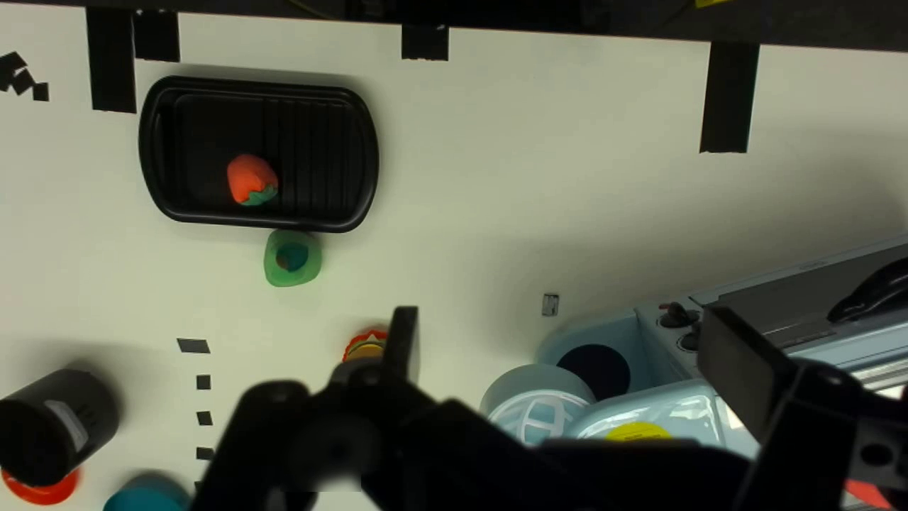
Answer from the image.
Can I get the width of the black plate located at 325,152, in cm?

15.4 centimetres

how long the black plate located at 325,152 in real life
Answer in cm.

26.2 centimetres

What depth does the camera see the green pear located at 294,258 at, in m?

0.534 metres

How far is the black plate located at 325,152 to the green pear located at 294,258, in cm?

12.3 centimetres

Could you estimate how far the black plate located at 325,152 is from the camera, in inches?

22.4 inches

